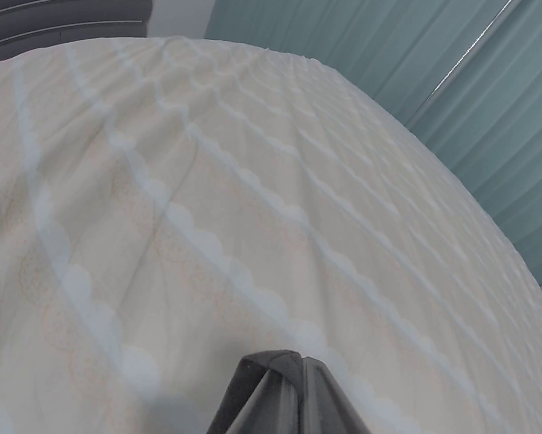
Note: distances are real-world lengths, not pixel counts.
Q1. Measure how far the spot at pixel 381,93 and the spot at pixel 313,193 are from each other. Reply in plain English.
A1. Estimated: 1.203m.

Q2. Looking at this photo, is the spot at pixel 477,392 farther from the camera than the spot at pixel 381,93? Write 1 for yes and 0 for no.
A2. 0

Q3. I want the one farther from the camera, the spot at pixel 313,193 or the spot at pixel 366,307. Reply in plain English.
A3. It would be the spot at pixel 313,193.

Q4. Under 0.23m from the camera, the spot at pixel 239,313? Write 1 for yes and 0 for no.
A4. 1

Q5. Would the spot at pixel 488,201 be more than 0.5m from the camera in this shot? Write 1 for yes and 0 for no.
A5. 1

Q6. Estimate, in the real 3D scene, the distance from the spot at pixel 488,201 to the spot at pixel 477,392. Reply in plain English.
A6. Close to 1.250m.

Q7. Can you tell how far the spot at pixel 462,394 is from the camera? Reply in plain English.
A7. About 0.136m from the camera.

